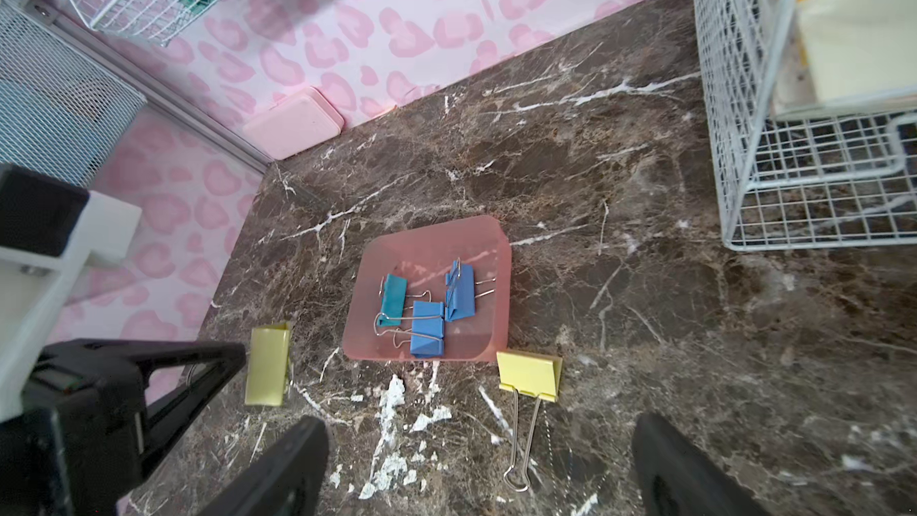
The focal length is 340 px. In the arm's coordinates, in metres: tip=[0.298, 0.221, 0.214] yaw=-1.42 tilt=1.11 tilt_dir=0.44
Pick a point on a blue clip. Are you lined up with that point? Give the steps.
Blue clip: at (430, 327)
Where the gripper would land if lowered vertically: (618, 460)
Error right in the image ~ -0.156 m
Error up in the image ~ 0.109 m
Image right, in the arm's axes = (cos(yaw), sin(yaw)) = (cos(-1.42), sin(-1.42)) = (0.150, -0.989)
Image up, in the arm's axes = (-sin(yaw), cos(yaw)) = (0.989, 0.150)
Move = error right * image right + error up * image up = -0.156 * (0.150, -0.989) + 0.109 * (0.989, 0.150) = (0.084, 0.171) m
Goal = tip + move = (0.298, 0.221) + (0.084, 0.171) = (0.382, 0.392) m
Length of the move = sqrt(0.084**2 + 0.171**2) = 0.191 m
Lined up (within 0.02 m)? 0.191 >= 0.02, so no
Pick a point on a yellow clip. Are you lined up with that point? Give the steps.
Yellow clip: at (270, 337)
Where the gripper would land if lowered vertically: (618, 460)
Error right in the image ~ -0.198 m
Error up in the image ~ 0.068 m
Image right, in the arm's axes = (cos(yaw), sin(yaw)) = (cos(-1.42), sin(-1.42)) = (0.150, -0.989)
Image up, in the arm's axes = (-sin(yaw), cos(yaw)) = (0.989, 0.150)
Move = error right * image right + error up * image up = -0.198 * (0.150, -0.989) + 0.068 * (0.989, 0.150) = (0.038, 0.206) m
Goal = tip + move = (0.298, 0.221) + (0.038, 0.206) = (0.336, 0.427) m
Length of the move = sqrt(0.038**2 + 0.206**2) = 0.209 m
Lined up (within 0.02 m)? 0.209 >= 0.02, so no
